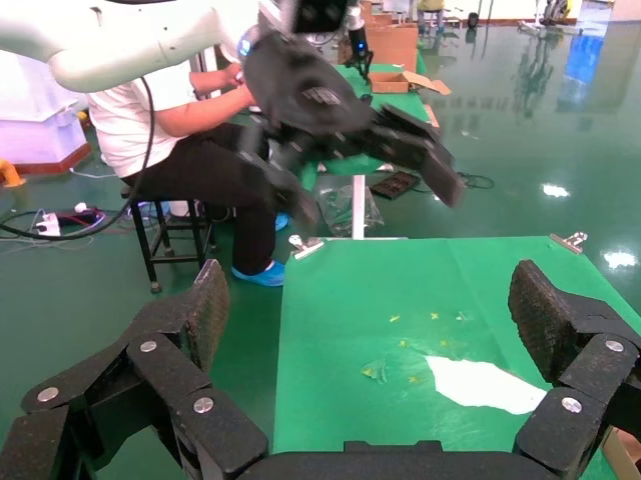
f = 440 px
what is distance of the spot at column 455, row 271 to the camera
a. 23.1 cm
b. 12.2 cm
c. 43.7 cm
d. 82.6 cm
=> d
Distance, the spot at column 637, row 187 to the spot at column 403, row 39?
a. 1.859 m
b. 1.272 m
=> a
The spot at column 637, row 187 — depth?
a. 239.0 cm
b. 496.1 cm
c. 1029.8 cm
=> a
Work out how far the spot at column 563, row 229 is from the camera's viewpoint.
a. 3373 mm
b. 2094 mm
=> b
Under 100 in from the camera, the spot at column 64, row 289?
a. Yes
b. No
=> a
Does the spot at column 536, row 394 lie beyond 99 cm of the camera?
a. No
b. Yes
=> a
